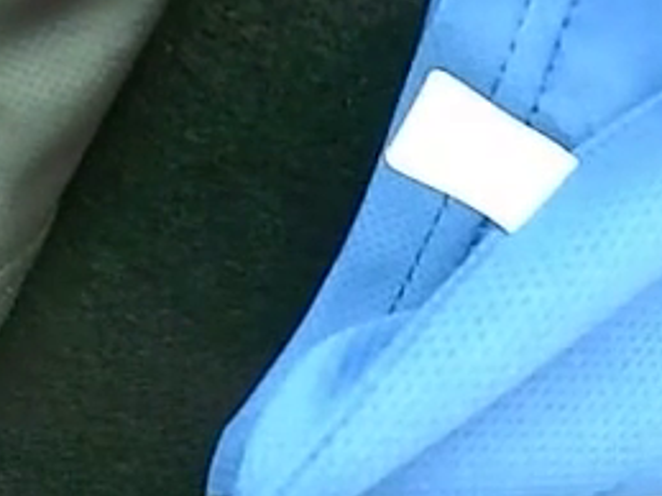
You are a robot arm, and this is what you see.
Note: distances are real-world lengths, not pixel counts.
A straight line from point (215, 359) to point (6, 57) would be 7 centimetres long.
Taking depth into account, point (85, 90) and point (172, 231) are 4 centimetres apart.
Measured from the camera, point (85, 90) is 21 centimetres away.
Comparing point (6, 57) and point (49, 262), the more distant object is point (49, 262).
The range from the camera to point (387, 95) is 22 centimetres.
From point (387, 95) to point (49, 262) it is 8 centimetres.
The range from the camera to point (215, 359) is 24 centimetres.
